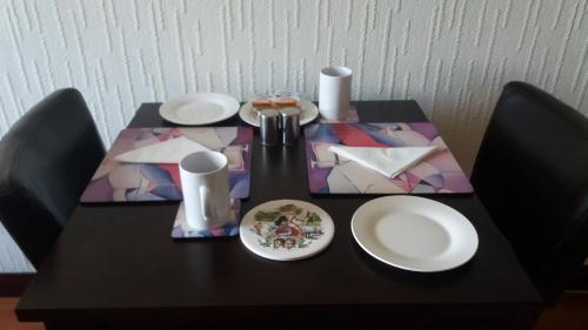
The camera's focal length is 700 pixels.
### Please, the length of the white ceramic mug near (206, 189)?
Somewhere around 11.7 centimeters.

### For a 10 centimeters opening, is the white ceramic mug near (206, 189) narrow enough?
yes

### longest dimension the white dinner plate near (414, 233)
around 19.7 centimeters

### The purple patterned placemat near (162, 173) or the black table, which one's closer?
The black table, it seems.

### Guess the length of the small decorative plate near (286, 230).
I'd say 14.8 centimeters.

